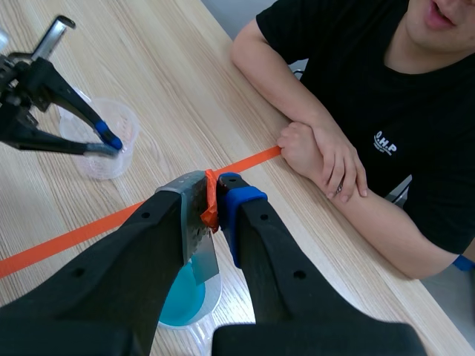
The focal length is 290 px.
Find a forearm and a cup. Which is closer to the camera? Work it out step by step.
Forearm: at (261, 64), depth ~ 59.1 cm
Cup: at (119, 118), depth ~ 41.6 cm
Comparison: 41.6 < 59.1
Answer: cup
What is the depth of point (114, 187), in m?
0.429
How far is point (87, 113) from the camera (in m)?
0.246
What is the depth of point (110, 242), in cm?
7.3
